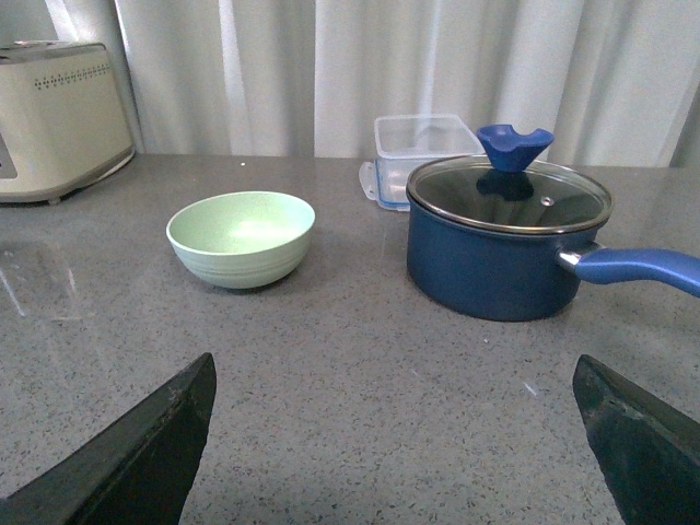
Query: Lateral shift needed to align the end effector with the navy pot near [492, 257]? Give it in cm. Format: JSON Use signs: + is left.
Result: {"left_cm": -9.8}
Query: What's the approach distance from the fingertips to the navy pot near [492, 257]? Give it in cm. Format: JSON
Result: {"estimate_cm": 21.1}
